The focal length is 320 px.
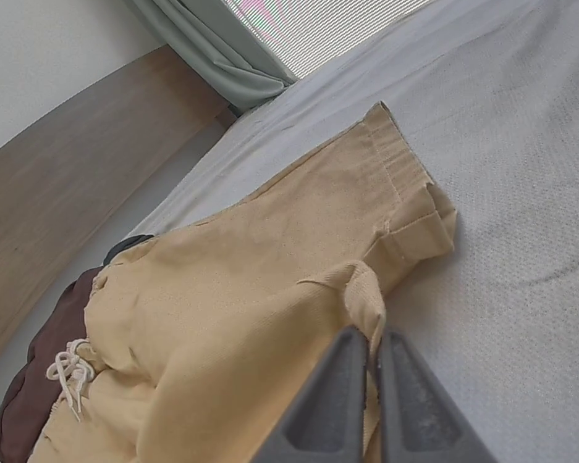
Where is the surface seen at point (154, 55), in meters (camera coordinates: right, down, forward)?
(-0.593, -0.689, 1.190)

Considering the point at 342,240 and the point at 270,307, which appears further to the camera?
the point at 342,240

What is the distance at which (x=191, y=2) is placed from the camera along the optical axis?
40.66 inches

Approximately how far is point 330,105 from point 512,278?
43.9 cm

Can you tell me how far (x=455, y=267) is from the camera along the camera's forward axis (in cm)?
11.9

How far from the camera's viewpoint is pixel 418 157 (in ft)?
0.645

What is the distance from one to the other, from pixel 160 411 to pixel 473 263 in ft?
0.432

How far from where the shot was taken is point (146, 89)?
1153mm

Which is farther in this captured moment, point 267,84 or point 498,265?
point 267,84

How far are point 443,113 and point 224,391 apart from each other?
8.74 inches

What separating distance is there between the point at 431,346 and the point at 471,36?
13.73 inches

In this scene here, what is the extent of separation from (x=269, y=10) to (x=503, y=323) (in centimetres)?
130.3

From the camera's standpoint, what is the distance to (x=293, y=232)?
0.242 metres

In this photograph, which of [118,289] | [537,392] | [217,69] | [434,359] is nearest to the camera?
[537,392]

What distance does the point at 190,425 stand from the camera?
113 mm

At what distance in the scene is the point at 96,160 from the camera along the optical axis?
1007 mm

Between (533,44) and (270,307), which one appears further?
(533,44)

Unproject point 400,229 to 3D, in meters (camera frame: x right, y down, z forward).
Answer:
(0.037, 0.000, 0.104)

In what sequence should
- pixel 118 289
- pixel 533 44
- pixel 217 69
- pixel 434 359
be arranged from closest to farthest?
pixel 434 359, pixel 533 44, pixel 118 289, pixel 217 69

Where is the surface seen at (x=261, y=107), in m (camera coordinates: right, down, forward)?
(-0.116, -0.453, 1.153)

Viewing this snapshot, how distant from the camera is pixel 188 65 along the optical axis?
1.274 meters

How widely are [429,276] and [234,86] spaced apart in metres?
1.242

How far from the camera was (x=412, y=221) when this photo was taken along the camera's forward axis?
4.05 inches
